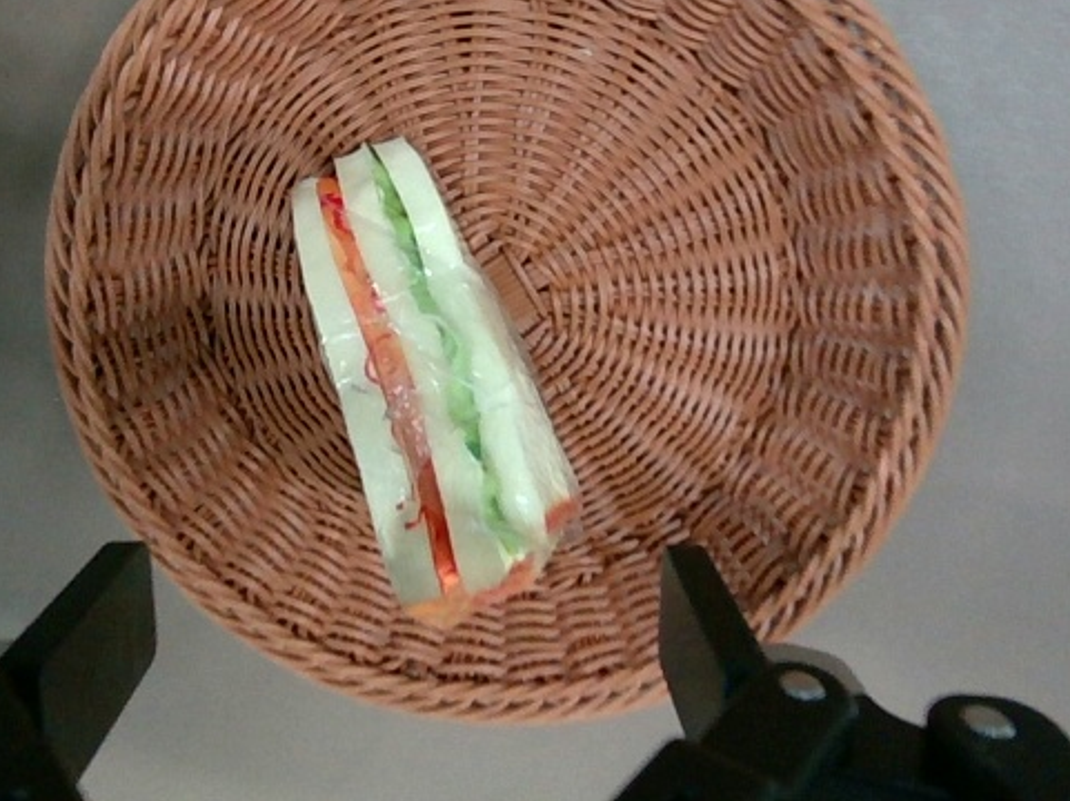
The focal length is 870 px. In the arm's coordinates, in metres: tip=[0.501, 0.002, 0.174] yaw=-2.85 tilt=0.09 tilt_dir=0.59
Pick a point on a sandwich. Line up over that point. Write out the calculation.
Sandwich: at (430, 392)
Going straight down, the gripper lands at: (451, 427)
Offset right in the image ≈ -0.007 m
Offset up in the image ≈ 0.006 m
Image right, in the arm's axes = (cos(yaw), sin(yaw)) = (cos(-2.85), sin(-2.85)) = (-0.958, -0.287)
Image up, in the arm's axes = (-sin(yaw), cos(yaw)) = (0.287, -0.958)
Move = offset right × image right + offset up × image up = -0.007 × (-0.958, -0.287) + 0.006 × (0.287, -0.958) = (0.008, -0.004) m
New position = tip + move = (0.501, 0.002) + (0.008, -0.004) = (0.509, -0.002) m
Length of the move = √(0.008² + (-0.004)²) = 0.009 m
Already lined up (within 0.02 m)? 0.009 < 0.02, so yes
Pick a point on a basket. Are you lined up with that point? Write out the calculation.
Basket: at (764, 136)
Going straight down, the gripper lands at: (451, 427)
Offset right in the image ≈ 0.099 m
Offset up in the image ≈ 0.074 m
Image right, in the arm's axes = (cos(yaw), sin(yaw)) = (cos(-2.85), sin(-2.85)) = (-0.958, -0.287)
Image up, in the arm's axes = (-sin(yaw), cos(yaw)) = (0.287, -0.958)
Move = offset right × image right + offset up × image up = 0.099 × (-0.958, -0.287) + 0.074 × (0.287, -0.958) = (-0.074, -0.099) m
New position = tip + move = (0.501, 0.002) + (-0.074, -0.099) = (0.427, -0.097) m
Length of the move = √((-0.074)² + (-0.099)²) = 0.124 m
Lined up (within 0.02 m)? 0.124 ≥ 0.02, so no
